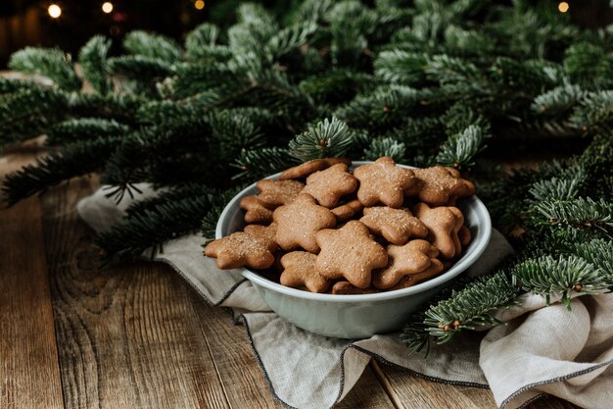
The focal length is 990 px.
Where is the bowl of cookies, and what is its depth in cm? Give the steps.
Pixel: (352, 241)
Endpoints: (205, 253), (491, 230)
Size in the image = √((491 − 205)² + (253 − 230)²) = 287 px
True size ≈ 21.0 cm
Distance = focal length × true size / size in the image = 990 × 21.0 / 287 = 72.4 cm
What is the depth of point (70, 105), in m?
1.010
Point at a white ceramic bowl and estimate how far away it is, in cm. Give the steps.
Pixel: (356, 306)
Endpoints: (259, 290), (482, 253)
Size in the image = √((482 − 259)² + (290 − 253)²) = 226 px
True size ≈ 16.3 cm
Distance = focal length × true size / size in the image = 990 × 16.3 / 226 = 71.4 cm
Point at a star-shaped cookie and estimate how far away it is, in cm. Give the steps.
Pixel: (441, 185)
Endpoints: (408, 189), (474, 187)
Size in the image = √((474 − 408)² + (189 − 187)²) = 66 px
True size ≈ 5.0 cm
Distance = focal length × true size / size in the image = 990 × 5.0 / 66 = 75.0 cm
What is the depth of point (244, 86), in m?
0.969
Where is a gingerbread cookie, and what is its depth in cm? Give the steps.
Pixel: (311, 168)
Endpoints: (279, 176), (348, 159)
Size in the image = √((348 − 279)² + (176 − 159)²) = 71 px
True size ≈ 5.7 cm
Distance = focal length × true size / size in the image = 990 × 5.7 / 71 = 79.5 cm
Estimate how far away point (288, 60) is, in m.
1.102
